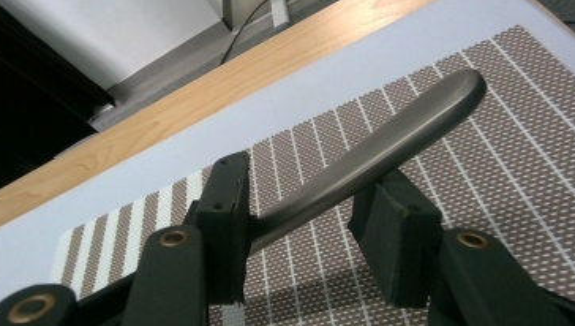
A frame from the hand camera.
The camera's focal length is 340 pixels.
How far does the camera sit from the striped placemat at column 507, row 132? -> 13.8cm.
How far does the camera sit from the spot at pixel column 338, row 122? -> 17.9cm.
How far does the camera sit from the spot at pixel column 108, row 163? -> 30.5cm.
How far does the camera sit from the spot at pixel column 398, row 65? -> 18.1cm.
How far does the camera sit from the spot at pixel column 559, row 185? -> 12.0cm.
How far does the camera sit from the spot at pixel column 561, row 193? -> 11.9cm.
Does the spot at pixel column 190, row 143 sit beyond the 50cm mark from the camera? -> No.
Looking at this photo, what's the depth of the spot at pixel column 414, row 238? -> 7.5cm.
